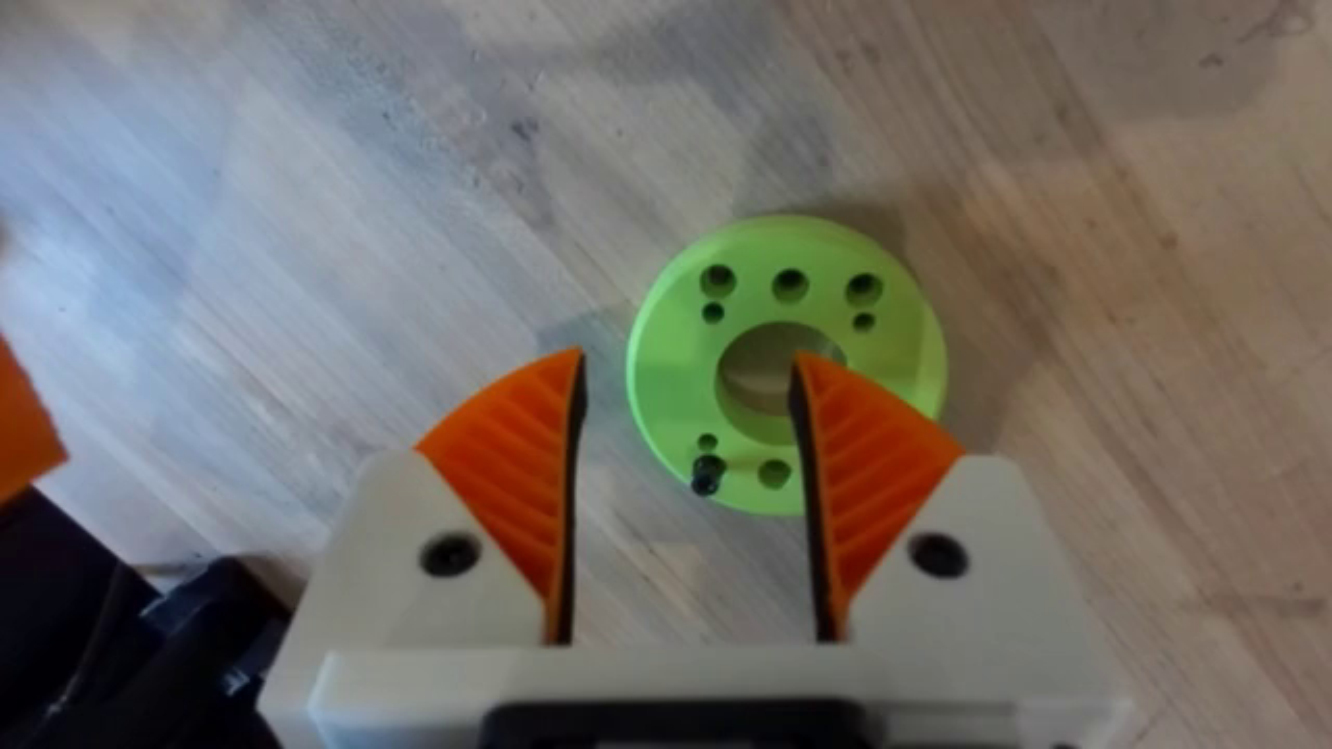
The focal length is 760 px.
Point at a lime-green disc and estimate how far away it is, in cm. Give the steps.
Location: (783, 283)
Edges: (651, 444), (902, 269)
Apparent size = √((902 − 651)² + (444 − 269)²) = 306 px
Physical size ≈ 8.8 cm
Distance from the camera = focal length × physical size ÷ apparent size = 760 × 8.8 ÷ 306 = 21.9 cm
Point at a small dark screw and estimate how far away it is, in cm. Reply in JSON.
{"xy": [710, 467], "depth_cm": 22.8}
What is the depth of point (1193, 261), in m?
0.212
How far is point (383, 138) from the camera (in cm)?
22.6
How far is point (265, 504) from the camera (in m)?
0.283
